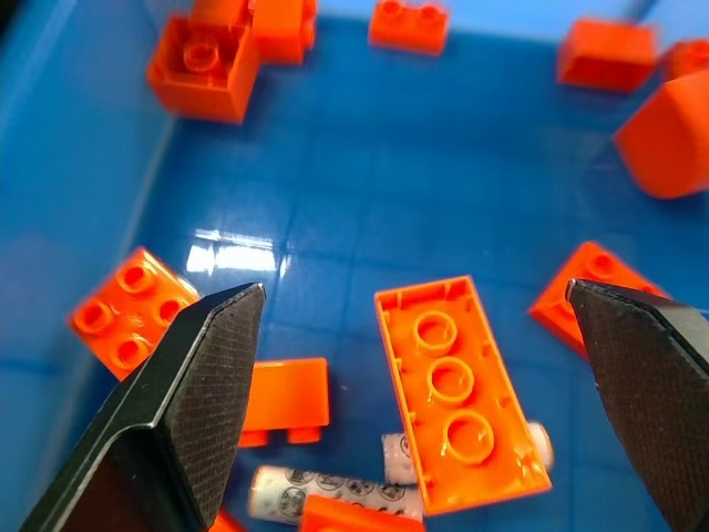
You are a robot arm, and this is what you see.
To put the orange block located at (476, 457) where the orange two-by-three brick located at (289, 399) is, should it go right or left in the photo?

left

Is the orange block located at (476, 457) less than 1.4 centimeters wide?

no

